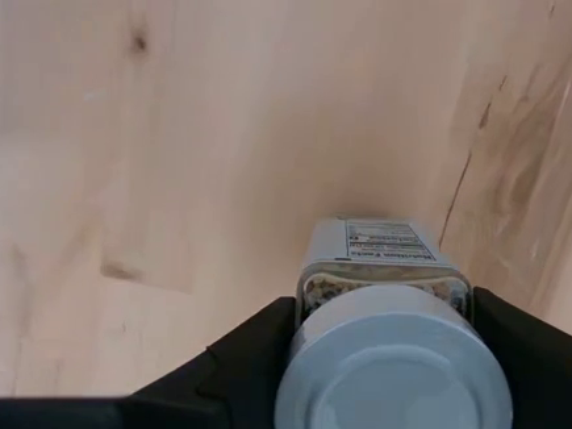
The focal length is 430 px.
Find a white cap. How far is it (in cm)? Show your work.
Pixel: (393, 403)
Edges: (283, 379), (505, 379)
Apparent span = 505 - 283 = 222 px
Actual span ≈ 4.0 cm
Distance = focal length · actual span / apparent span = 430 · 4.0 / 222 = 7.7 cm
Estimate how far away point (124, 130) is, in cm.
17.1
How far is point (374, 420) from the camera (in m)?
0.074
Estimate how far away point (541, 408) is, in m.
0.067
